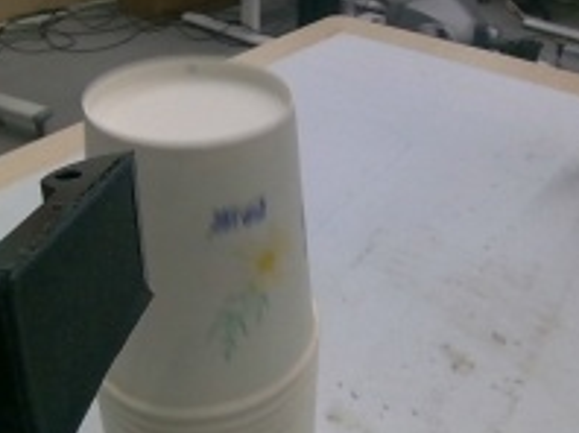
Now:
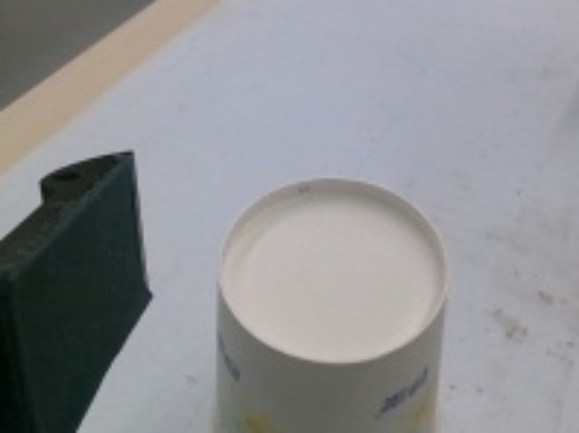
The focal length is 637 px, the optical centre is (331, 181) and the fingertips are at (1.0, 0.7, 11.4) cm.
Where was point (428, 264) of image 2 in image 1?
[277, 113]
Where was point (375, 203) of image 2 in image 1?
[249, 84]
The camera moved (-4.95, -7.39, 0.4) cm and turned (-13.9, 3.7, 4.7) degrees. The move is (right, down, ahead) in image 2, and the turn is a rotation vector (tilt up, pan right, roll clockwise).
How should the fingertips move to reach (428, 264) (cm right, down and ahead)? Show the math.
Same point in image 1: (277, 113)
Lens distortion: small
With the camera's turn undone = (277, 113) rotated by (13.9, -3.7, -4.7) degrees = (218, -45)
Parallax in y = -45 - 264 = -309 px
Pixels from centre = -45 - 181 = -226 px
Depth = (focal length · move down - pixels from centre · move ahead) / parallax = (637 · (-7.39) - (-226) · 0.4) / (-309) = (-4707.43 - (-90.4)) / (-309) = -4617.03 / (-309) = 14.9 cm
Right of the camera = (x - centre x) · depth / focal length = (428 - 331) · 14.9 / 637 = 2.3 cm
Down from the camera = (y - centre y) · depth / focal length = (264 - 181) · 14.9 / 637 = 1.9 cm
Offset = (right, down, depth) - fingertips = (2.3, 1.9, 14.9) - (1.0, 0.7, 11.4) = (1.3, 1.2, 3.5) cm
Between the fingers? no
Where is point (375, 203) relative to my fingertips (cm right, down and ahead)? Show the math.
Same point in image 1: (249, 84)
Lens distortion: small
With the camera's turn undone = (249, 84) rotated by (13.9, -3.7, -4.7) degrees = (184, -76)
Parallax in y = -76 - 203 = -279 px
Pixels from centre = -76 - 181 = -257 px
Depth = (focal length · move down - pixels from centre · move ahead) / parallax = (637 · (-7.39) - (-257) · 0.4) / (-279) = (-4707.43 - (-102.8)) / (-279) = -4604.63 / (-279) = 16.5 cm
Right of the camera = (x - centre x) · depth / focal length = (375 - 331) · 16.5 / 637 = 1.1 cm
Down from the camera = (y - centre y) · depth / focal length = (203 - 181) · 16.5 / 637 = 0.6 cm
Offset = (right, down, depth) - fingertips = (1.1, 0.6, 16.5) - (1.0, 0.7, 11.4) = (0.1, -0.1, 5.1) cm
Between the fingers? no
